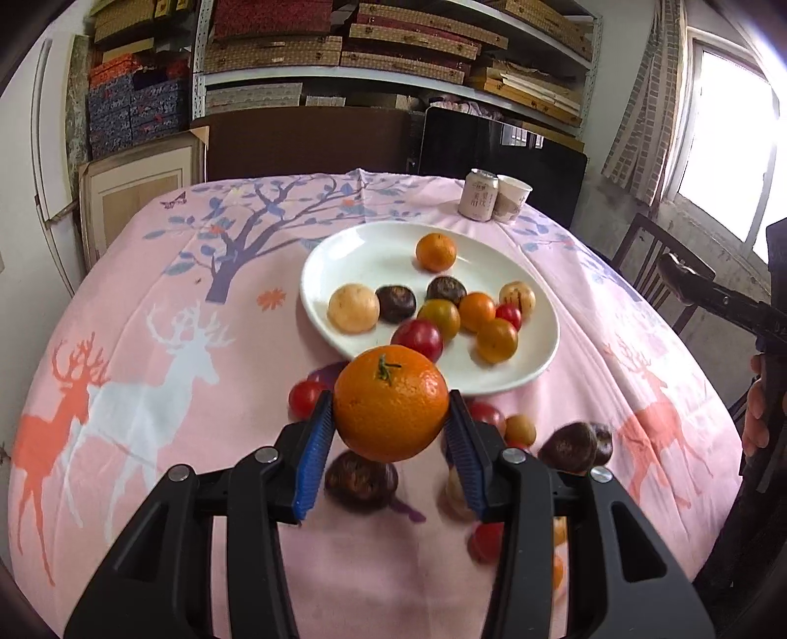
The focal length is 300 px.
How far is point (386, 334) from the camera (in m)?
0.263
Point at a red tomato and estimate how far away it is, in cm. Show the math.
Pixel: (417, 338)
Opposite edges: (398, 328), (443, 347)
Apparent size = √((443 − 398)² + (347 − 328)²) = 49 px
True size ≈ 3.6 cm
Distance from the camera = focal length × true size / apparent size = 300 × 3.6 / 49 = 22.0 cm
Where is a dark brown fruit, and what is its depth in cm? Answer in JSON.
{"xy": [362, 480], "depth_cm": 15.5}
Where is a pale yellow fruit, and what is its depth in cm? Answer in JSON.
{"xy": [353, 308], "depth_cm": 24.2}
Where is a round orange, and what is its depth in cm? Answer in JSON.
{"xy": [391, 402], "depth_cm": 9.8}
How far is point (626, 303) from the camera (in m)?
0.382
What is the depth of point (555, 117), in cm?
110.4
